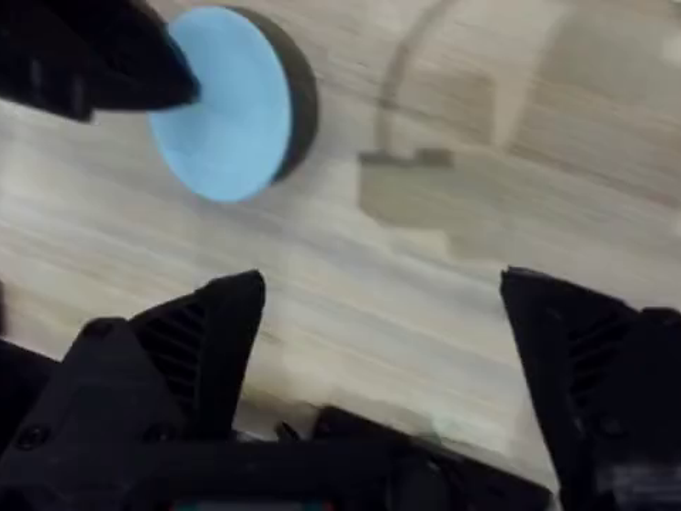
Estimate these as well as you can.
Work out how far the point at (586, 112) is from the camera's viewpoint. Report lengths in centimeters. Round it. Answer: Seen from the camera, the point at (586, 112) lies at a depth of 29 cm.
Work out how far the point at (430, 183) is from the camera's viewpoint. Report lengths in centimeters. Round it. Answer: Seen from the camera, the point at (430, 183) lies at a depth of 33 cm.
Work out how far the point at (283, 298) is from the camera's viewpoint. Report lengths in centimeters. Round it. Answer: Seen from the camera, the point at (283, 298) lies at a depth of 40 cm.
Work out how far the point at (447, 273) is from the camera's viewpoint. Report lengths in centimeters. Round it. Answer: Seen from the camera, the point at (447, 273) lies at a depth of 35 cm.
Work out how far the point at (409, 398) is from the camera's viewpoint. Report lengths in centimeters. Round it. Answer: Seen from the camera, the point at (409, 398) lies at a depth of 41 cm.
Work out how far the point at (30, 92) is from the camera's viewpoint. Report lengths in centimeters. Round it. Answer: Seen from the camera, the point at (30, 92) lies at a depth of 28 cm.
